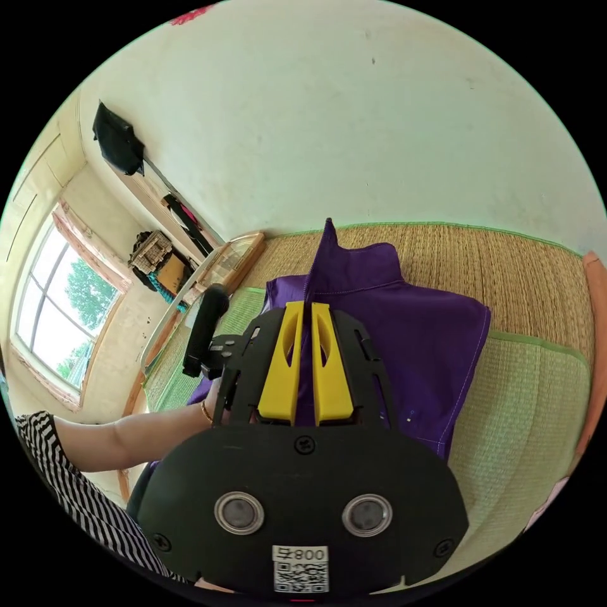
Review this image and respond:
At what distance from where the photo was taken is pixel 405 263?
1.153ft

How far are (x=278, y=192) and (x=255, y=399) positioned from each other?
0.65 meters

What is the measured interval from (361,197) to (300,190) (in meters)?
0.20

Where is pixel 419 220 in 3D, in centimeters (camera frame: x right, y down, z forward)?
(30.4, -23.7, 38.2)

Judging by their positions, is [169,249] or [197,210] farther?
[169,249]

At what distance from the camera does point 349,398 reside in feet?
0.21

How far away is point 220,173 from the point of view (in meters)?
0.54

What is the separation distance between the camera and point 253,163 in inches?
18.08

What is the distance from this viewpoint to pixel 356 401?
6.3 cm

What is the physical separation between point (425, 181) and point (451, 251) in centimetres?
17.3

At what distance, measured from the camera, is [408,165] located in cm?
28.2

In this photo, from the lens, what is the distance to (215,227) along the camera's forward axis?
37.19 inches

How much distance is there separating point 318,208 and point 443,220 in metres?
0.38

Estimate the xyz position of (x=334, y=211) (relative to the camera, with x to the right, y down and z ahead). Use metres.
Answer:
(0.091, -0.309, 0.508)

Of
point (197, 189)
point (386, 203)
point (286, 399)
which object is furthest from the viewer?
point (197, 189)

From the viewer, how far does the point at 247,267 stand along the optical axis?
701 millimetres

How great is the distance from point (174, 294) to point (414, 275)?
2.60 meters

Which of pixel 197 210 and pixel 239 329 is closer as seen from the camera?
pixel 239 329

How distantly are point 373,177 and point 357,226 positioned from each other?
167 mm

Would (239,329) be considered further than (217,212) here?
No

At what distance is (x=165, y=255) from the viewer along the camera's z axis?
5.757 ft

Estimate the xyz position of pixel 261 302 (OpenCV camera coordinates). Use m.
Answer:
(-0.139, -0.021, 0.540)

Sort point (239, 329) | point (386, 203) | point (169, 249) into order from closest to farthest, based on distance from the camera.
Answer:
point (386, 203)
point (239, 329)
point (169, 249)
